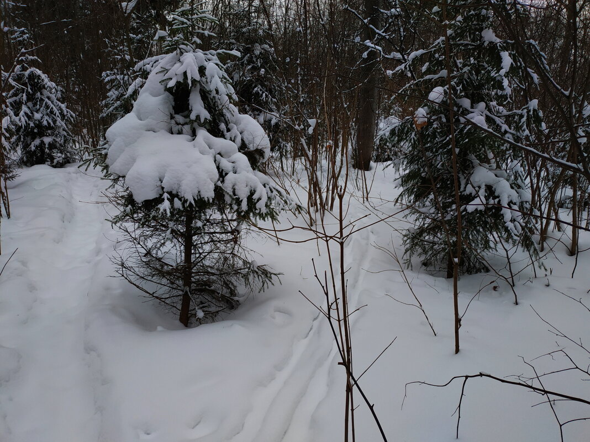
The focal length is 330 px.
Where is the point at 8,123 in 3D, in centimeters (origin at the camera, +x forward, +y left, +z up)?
(782, 679, 231)

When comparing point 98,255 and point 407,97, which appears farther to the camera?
point 98,255

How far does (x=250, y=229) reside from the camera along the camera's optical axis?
10.9ft

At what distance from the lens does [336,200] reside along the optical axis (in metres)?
7.54

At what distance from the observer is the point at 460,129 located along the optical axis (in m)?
3.46

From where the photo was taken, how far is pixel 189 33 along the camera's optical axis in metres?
2.87

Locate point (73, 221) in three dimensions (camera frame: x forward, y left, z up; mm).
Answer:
(6422, 4297, 0)

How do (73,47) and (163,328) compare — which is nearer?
(163,328)

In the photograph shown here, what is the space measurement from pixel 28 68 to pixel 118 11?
587 centimetres

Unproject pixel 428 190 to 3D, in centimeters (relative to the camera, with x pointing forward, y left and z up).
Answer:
(347, -141, 32)

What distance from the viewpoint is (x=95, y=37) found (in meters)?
11.3

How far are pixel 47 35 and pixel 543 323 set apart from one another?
16.6 meters

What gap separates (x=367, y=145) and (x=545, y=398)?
25.6 feet

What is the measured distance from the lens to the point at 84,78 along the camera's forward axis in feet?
41.4

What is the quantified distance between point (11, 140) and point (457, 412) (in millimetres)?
13744

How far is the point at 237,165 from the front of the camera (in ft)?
8.77

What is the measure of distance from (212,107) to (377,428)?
8.71ft

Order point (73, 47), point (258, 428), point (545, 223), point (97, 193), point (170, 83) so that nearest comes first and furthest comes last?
point (258, 428) < point (170, 83) < point (545, 223) < point (97, 193) < point (73, 47)

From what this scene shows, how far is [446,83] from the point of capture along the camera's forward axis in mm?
3607

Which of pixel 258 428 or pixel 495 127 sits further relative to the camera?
pixel 495 127

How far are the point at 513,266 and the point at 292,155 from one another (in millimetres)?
6201

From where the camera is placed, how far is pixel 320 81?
5.97m

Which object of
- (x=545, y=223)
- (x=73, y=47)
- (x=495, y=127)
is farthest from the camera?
(x=73, y=47)
